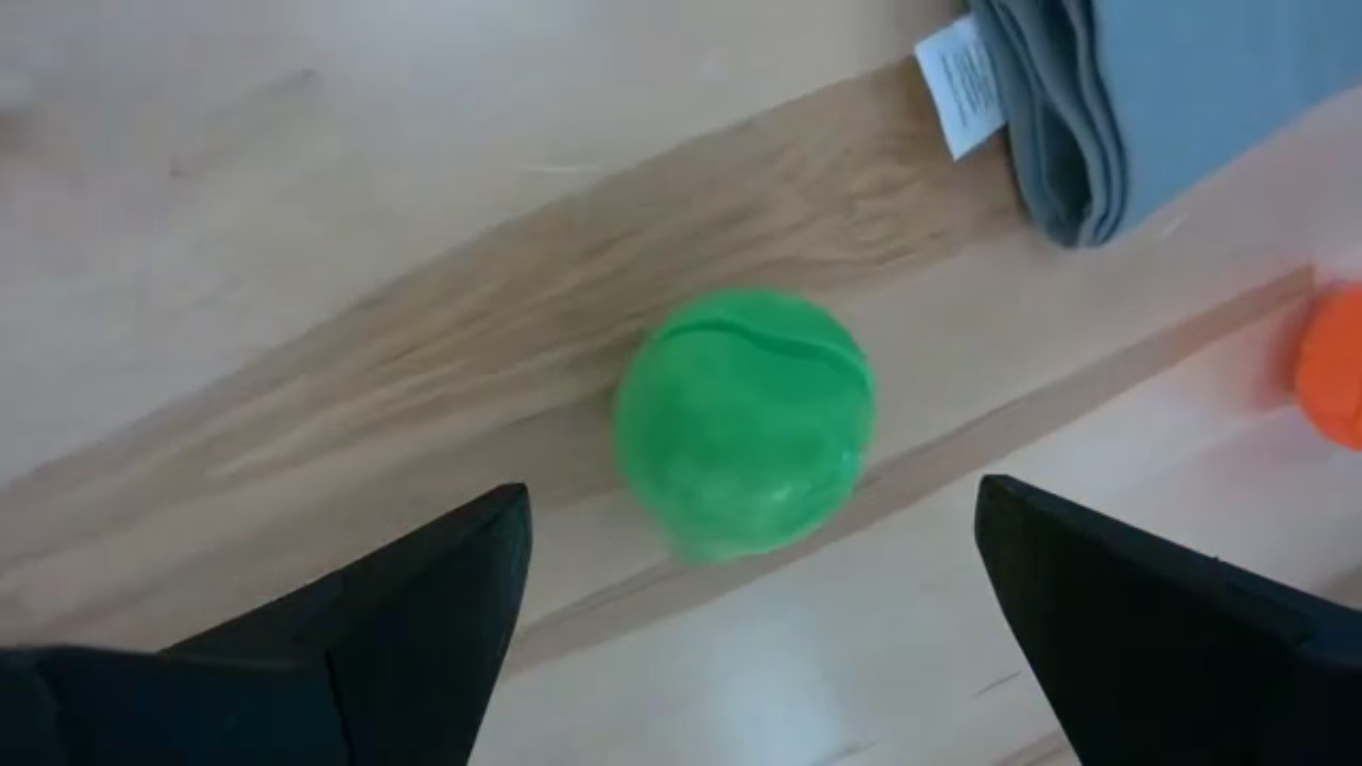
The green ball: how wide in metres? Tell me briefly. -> A grasp on the green ball requires a jaw opening of about 0.047 meters.
